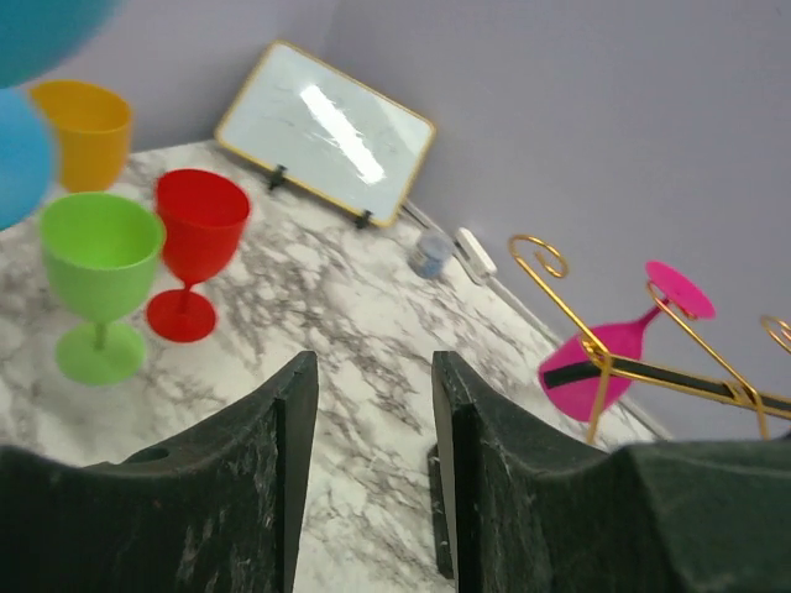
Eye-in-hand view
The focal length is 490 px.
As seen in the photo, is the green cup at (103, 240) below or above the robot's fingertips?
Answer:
above
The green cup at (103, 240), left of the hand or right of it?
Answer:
left
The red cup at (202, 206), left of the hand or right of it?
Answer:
left
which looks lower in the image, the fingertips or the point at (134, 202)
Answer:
the fingertips
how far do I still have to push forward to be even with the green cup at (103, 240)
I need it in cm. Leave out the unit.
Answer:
22.1
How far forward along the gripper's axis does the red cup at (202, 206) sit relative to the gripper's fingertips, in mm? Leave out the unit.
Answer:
290
